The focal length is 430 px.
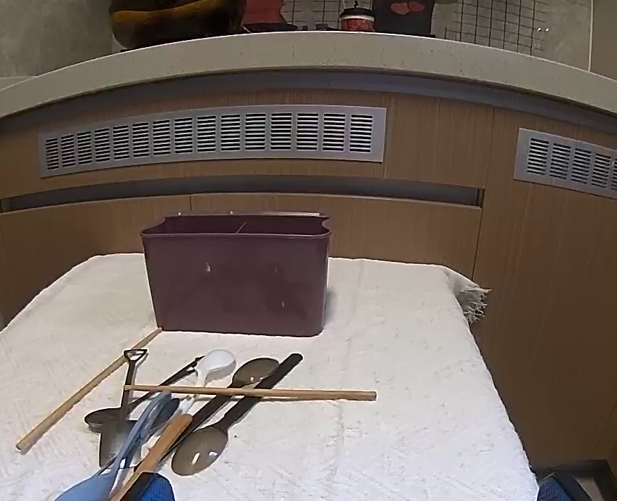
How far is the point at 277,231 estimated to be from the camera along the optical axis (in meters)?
0.470

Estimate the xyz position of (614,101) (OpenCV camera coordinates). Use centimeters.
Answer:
(43.4, -25.2, 50.1)

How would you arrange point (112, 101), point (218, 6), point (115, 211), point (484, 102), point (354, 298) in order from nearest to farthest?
point (354, 298) → point (484, 102) → point (112, 101) → point (115, 211) → point (218, 6)

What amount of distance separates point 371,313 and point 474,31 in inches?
37.31

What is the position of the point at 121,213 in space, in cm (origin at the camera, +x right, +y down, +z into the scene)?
(-31.3, -7.5, 68.4)

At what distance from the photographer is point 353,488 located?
0.238 m

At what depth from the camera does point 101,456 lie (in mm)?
258

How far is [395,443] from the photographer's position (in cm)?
27.7

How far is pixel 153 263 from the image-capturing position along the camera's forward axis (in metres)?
0.414

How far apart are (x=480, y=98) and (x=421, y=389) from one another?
0.435 metres

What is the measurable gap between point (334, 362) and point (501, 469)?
17.8cm

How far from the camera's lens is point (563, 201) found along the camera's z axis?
584 mm

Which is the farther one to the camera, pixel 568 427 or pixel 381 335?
pixel 568 427

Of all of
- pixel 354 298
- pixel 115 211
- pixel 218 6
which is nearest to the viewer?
pixel 354 298

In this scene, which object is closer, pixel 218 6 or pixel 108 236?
pixel 108 236

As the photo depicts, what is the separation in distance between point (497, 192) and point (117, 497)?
0.600 meters

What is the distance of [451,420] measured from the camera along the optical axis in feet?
0.977

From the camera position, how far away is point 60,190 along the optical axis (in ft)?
2.259

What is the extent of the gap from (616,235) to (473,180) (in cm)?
26.7

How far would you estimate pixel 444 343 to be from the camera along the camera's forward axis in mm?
410

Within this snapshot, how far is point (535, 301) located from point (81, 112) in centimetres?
81.6

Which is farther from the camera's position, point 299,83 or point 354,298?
point 299,83

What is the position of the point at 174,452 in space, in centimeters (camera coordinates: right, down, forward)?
(-9.7, 13.4, 26.7)
